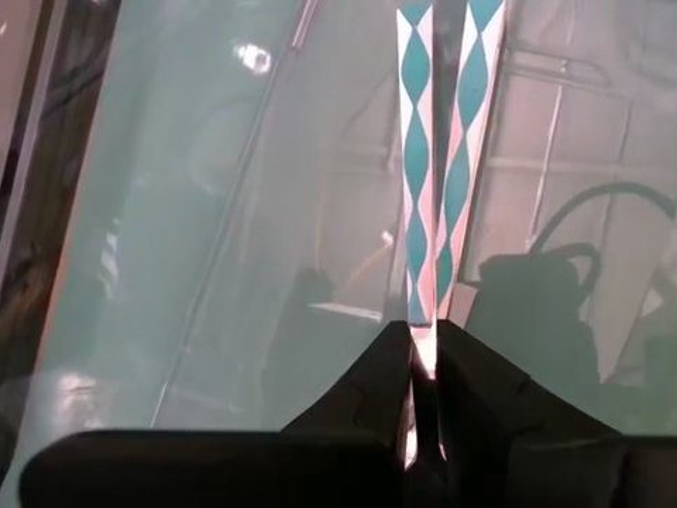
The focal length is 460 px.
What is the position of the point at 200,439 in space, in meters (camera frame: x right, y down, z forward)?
(-0.010, 0.014, 0.036)

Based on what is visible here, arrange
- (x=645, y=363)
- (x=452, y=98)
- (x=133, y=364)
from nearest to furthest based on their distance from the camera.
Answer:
(x=645, y=363), (x=452, y=98), (x=133, y=364)

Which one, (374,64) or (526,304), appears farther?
(374,64)

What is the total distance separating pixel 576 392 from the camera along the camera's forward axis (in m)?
0.119

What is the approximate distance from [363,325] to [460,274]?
0.109 feet

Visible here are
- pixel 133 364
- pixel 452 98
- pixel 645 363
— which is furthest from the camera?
pixel 133 364

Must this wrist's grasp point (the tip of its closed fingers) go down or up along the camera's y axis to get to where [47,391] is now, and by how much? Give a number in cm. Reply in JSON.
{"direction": "down", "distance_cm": 3.3}

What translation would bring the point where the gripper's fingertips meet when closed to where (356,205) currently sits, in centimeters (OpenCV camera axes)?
(-1.3, -3.5, 3.5)

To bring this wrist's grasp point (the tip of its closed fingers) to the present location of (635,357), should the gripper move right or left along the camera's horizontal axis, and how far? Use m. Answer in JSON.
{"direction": "right", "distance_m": 0.060}

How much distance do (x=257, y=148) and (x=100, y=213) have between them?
0.236 ft

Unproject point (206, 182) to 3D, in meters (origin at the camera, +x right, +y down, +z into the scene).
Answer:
(-0.046, -0.025, 0.164)

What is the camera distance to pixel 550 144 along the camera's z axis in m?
0.125

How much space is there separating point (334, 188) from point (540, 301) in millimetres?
70

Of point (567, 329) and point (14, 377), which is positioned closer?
point (567, 329)

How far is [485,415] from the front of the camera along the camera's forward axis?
0.215 feet

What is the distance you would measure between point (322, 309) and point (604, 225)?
0.280 ft

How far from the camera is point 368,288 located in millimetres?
140

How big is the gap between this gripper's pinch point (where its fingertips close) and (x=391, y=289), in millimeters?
31

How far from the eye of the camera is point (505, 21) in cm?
13.2

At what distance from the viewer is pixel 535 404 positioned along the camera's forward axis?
63mm

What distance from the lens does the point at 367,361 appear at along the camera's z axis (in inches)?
3.18

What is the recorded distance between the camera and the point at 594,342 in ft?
0.386

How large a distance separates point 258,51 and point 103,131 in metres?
0.073

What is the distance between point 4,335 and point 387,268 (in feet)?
0.510

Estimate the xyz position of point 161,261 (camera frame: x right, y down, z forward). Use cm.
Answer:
(-6.3, 0.3, 16.8)

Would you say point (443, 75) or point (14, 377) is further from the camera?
point (14, 377)

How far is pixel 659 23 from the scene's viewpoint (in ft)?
0.385
